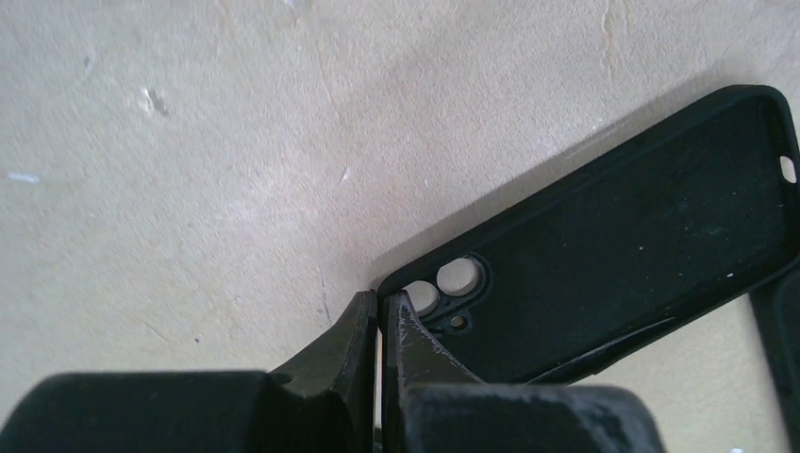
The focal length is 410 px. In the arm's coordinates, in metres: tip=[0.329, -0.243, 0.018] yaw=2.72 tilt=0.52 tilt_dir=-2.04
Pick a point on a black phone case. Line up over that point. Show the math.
Black phone case: pixel (659, 231)
Where the gripper would land: (385, 292)
Error right in the image: about 0.102 m
Error up in the image: about 0.025 m
Image right, in the arm's axes = (cos(yaw), sin(yaw)) = (cos(2.72), sin(2.72)) = (-0.912, 0.409)
Image up, in the arm's axes = (-sin(yaw), cos(yaw)) = (-0.409, -0.912)
Move = error right * image right + error up * image up = 0.102 * (-0.912, 0.409) + 0.025 * (-0.409, -0.912) = (-0.103, 0.019) m
Goal = tip + move = (0.329, -0.243) + (-0.103, 0.019) = (0.226, -0.224) m
Distance to move = sqrt((-0.103)^2 + 0.019^2) = 0.105 m
Lined up before moving (within 0.02 m)? 0.105 >= 0.02, so no
